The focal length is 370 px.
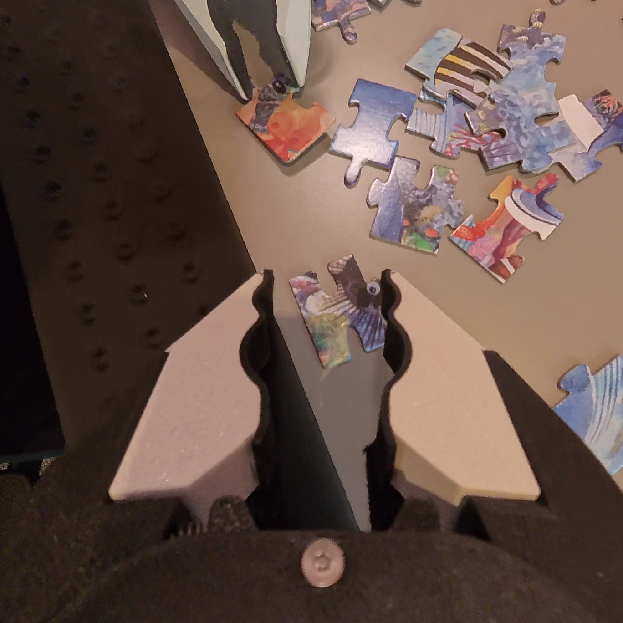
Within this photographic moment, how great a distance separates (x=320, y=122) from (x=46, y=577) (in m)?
0.201

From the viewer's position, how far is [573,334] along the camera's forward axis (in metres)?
0.163

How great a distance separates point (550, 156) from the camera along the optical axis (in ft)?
0.583

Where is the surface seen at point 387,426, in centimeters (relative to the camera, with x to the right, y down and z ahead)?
(1.6, 2.3, 7.3)

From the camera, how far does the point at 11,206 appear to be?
7.13 inches

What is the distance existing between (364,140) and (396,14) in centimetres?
8.5

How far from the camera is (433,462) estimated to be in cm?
6.5

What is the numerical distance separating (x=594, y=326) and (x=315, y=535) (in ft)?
0.563

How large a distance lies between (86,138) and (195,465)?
184 millimetres

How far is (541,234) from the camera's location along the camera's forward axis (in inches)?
6.79

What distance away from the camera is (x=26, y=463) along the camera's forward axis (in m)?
0.332

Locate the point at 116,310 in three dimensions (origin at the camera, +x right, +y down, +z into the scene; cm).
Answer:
(-8.4, 0.0, 16.5)

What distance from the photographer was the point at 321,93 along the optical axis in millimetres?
200

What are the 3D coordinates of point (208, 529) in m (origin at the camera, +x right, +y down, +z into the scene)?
(-0.017, 0.036, 0.062)

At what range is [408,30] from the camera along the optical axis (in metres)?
0.205

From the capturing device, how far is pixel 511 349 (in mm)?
164
